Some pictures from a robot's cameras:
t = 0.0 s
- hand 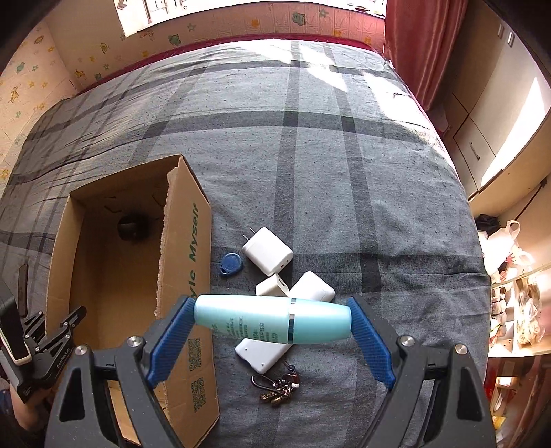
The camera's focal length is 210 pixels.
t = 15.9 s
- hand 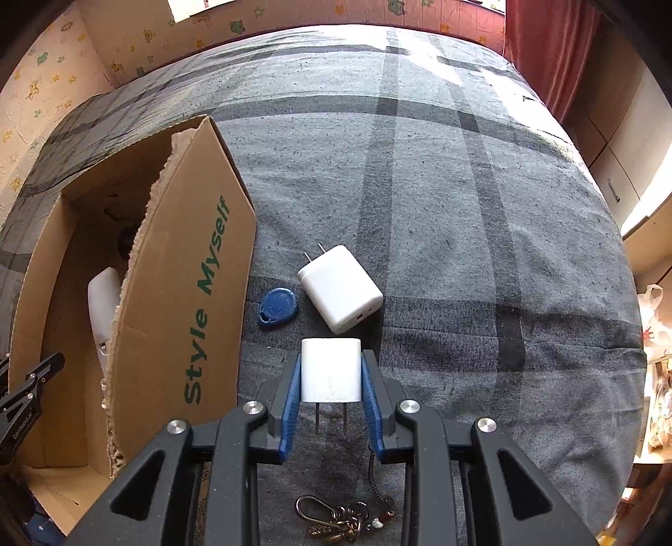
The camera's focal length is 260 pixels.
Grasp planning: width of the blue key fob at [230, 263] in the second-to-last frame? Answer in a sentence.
The breadth of the blue key fob at [230, 263] in the second-to-last frame is about 1.2 inches.
